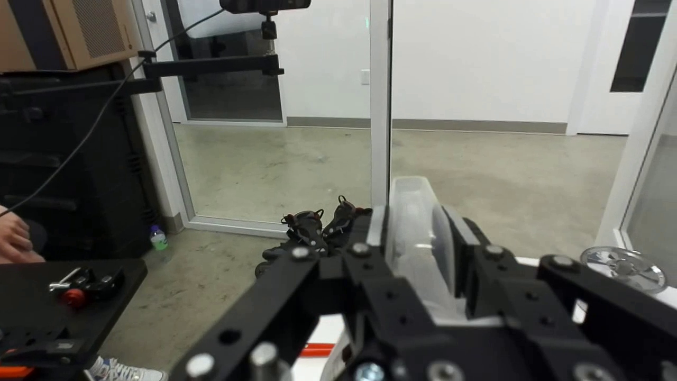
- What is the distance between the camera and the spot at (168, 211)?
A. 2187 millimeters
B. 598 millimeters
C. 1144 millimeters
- A. 2187 millimeters
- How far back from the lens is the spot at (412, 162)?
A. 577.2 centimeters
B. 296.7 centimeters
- B. 296.7 centimeters
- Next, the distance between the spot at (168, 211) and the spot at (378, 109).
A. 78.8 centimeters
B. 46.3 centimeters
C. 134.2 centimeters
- C. 134.2 centimeters
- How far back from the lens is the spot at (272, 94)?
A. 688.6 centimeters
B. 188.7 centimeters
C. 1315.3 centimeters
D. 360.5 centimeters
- D. 360.5 centimeters
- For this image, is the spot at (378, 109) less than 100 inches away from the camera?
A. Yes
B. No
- A. Yes
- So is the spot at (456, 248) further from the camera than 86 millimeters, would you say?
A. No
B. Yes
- B. Yes
